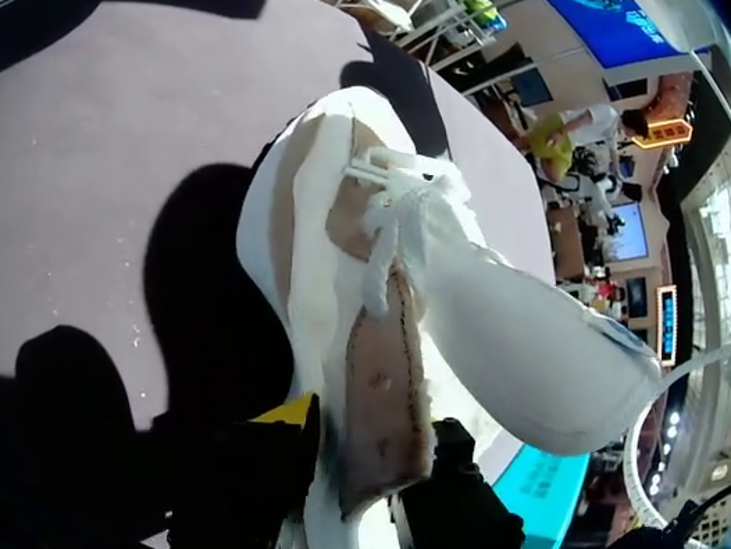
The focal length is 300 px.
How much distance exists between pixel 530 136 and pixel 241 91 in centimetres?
262.7

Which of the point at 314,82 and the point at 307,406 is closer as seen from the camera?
the point at 307,406

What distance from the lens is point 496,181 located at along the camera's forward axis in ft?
1.470

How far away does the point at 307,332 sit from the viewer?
0.344ft

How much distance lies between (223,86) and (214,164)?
0.201 ft

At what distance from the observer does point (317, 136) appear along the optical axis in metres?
0.115

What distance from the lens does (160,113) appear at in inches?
4.60

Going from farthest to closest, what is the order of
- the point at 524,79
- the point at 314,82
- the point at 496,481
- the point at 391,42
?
the point at 524,79 → the point at 496,481 → the point at 391,42 → the point at 314,82

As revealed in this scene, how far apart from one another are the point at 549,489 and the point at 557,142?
2.508m

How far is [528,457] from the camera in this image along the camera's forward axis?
1.255ft

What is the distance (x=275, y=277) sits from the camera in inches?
4.58

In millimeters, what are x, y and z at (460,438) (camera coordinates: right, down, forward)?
(29, 48, 74)

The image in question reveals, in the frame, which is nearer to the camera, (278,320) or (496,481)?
(278,320)

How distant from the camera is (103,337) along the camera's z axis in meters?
0.091

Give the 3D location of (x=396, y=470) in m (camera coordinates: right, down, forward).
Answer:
(0.008, 0.048, 0.060)

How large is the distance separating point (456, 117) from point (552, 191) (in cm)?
301.8

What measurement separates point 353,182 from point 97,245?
0.121 m

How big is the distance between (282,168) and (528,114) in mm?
3869

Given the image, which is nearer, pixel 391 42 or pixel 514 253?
pixel 391 42

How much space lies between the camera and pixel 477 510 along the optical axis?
1.91 inches

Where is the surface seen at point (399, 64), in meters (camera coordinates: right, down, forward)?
(0.047, -0.263, 0.300)

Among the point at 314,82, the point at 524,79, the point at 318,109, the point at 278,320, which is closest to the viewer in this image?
the point at 318,109

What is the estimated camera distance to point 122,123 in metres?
0.101
